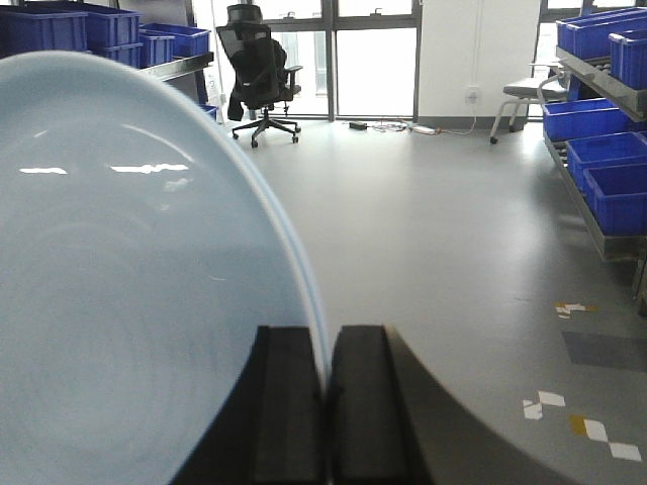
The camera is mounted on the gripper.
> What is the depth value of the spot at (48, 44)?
2.08 m.
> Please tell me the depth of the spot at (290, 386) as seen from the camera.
Somewhere near 0.09 m.
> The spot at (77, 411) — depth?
Approximately 0.15 m.
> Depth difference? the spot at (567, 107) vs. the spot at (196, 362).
About 3.10 m.
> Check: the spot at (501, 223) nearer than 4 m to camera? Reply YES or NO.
YES
